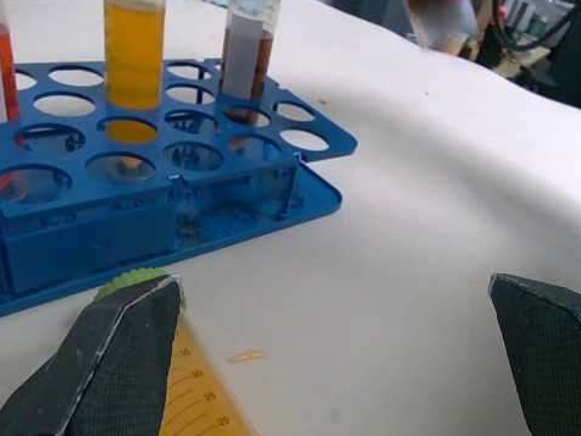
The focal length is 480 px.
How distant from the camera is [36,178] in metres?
0.184

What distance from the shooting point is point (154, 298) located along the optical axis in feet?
0.280

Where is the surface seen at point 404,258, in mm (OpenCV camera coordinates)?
(63, 22, 263)

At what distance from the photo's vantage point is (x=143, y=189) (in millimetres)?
189

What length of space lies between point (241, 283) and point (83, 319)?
0.147m

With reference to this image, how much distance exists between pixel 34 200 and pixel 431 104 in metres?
0.413

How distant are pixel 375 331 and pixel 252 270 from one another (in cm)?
6.4

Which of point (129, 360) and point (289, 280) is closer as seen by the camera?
point (129, 360)

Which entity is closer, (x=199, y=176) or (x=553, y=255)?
(x=199, y=176)

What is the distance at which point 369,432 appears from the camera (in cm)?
16.6

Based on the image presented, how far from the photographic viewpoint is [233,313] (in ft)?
0.664

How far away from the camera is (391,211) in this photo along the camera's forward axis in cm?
30.0

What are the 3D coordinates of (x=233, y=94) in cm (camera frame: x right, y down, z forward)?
(-3.3, -7.2, 28.6)

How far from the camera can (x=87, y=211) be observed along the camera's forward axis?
0.184 metres

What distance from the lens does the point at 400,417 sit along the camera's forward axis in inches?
6.87

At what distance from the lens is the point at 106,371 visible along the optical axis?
0.065 metres

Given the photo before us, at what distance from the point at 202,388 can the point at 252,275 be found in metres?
0.088

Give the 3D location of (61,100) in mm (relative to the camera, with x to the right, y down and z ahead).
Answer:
(-121, -62, 258)

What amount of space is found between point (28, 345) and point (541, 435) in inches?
6.45

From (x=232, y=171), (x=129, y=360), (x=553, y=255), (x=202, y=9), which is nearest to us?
(x=129, y=360)

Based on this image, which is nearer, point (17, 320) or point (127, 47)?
point (17, 320)

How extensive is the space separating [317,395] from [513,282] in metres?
0.105

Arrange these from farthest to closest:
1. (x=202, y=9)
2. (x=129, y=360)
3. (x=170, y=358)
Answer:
(x=202, y=9), (x=170, y=358), (x=129, y=360)
